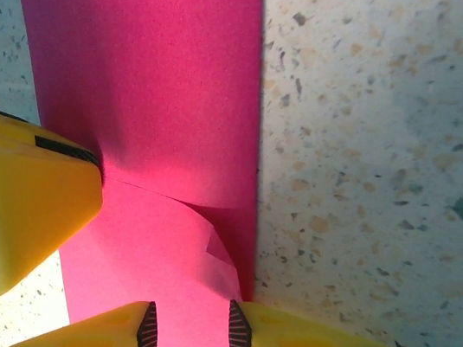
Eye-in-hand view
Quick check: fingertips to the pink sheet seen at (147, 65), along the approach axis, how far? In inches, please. 1.4 inches
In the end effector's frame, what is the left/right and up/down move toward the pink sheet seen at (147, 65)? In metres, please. 0.013 metres left, then 0.062 metres up
